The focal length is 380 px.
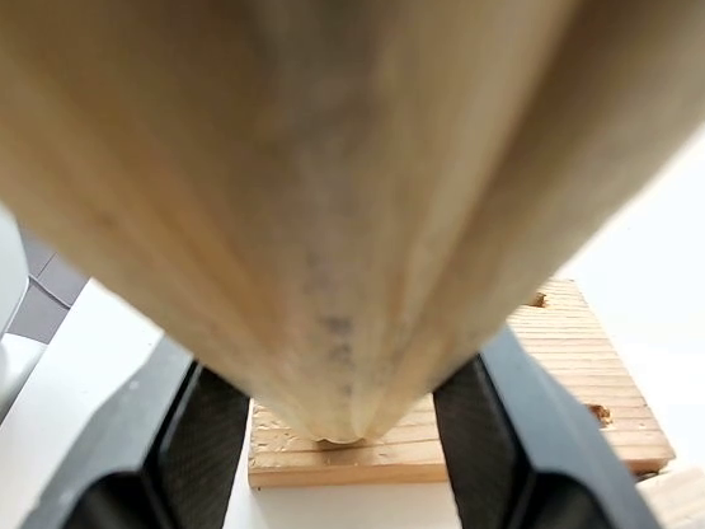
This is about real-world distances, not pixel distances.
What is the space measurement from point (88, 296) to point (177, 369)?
23.2 cm

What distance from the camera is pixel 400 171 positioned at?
4.3 cm

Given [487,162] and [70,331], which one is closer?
[487,162]

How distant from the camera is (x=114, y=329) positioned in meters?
0.236

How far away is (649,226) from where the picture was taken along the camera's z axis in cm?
36.5

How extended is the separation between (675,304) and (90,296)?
0.425 meters

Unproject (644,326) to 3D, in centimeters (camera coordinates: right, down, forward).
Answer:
(21.5, 4.5, 28.3)

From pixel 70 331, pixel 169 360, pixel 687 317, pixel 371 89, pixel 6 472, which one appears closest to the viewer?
pixel 371 89

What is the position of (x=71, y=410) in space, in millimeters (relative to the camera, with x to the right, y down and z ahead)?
(-148, 77, 203)

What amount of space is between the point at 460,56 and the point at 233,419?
0.244 feet

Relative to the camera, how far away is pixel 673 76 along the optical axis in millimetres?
40

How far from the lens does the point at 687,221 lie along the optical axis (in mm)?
378

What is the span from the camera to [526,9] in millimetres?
37

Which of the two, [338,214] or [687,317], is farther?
[687,317]

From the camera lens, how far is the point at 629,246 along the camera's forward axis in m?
0.345

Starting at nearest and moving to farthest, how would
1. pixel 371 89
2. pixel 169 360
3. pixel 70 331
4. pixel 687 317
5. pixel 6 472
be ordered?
pixel 371 89
pixel 169 360
pixel 6 472
pixel 70 331
pixel 687 317

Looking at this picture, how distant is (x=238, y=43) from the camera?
3.7cm

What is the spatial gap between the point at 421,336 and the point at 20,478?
0.223 m

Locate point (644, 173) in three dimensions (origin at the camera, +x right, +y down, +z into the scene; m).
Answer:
(0.035, -0.011, 0.047)

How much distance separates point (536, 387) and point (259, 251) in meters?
0.049

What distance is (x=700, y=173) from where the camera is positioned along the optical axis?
1.462ft
